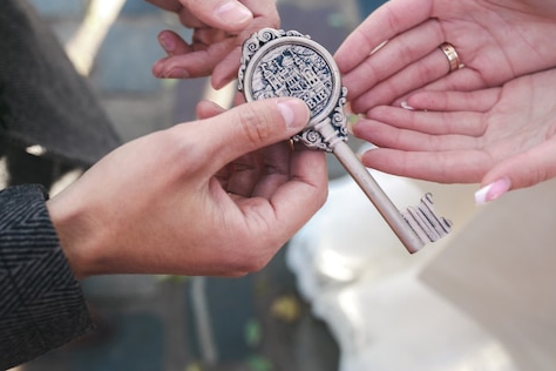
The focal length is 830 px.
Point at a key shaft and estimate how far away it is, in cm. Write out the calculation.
Pixel: (371, 188)
Opposite edges: (320, 123), (419, 249)
Size in pixels = √((419 − 320)² + (249 − 123)²) = 160 px
Actual size ≈ 9.0 cm
Distance from the camera = focal length × actual size / size in pixels = 830 × 9.0 / 160 = 46.7 cm
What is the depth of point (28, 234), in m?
0.394
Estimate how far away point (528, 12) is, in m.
0.526
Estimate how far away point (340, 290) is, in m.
0.692
